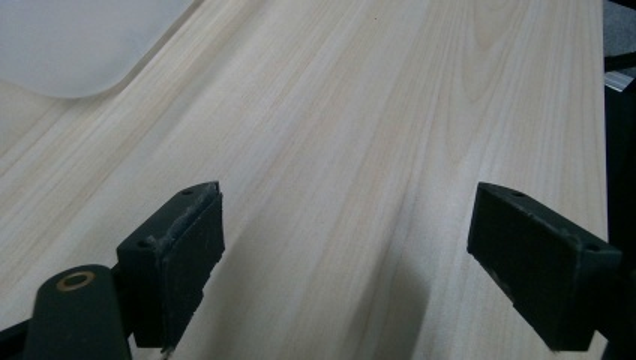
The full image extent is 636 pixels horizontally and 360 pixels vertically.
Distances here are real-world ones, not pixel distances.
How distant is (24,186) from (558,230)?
0.16 m

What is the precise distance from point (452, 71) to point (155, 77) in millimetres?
144

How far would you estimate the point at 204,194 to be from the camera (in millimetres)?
83

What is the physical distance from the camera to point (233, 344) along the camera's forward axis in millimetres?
100

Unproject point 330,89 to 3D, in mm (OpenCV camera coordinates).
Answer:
(7, -42, 152)

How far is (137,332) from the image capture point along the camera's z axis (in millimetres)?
65

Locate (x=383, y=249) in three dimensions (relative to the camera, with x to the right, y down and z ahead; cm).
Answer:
(2.5, 2.6, 12.0)

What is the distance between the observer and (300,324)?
0.10 m

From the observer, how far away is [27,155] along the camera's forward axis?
11.8 centimetres

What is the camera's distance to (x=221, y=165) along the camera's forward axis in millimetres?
127

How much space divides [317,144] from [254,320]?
2.81 inches

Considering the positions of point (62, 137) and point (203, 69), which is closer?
point (62, 137)

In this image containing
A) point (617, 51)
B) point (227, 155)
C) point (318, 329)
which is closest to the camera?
point (318, 329)

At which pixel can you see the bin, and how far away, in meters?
(74,45), 0.142 meters

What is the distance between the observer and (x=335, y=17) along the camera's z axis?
0.17 m

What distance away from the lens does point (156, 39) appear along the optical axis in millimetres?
141

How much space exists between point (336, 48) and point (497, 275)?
127 mm

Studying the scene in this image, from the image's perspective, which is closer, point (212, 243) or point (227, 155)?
point (212, 243)
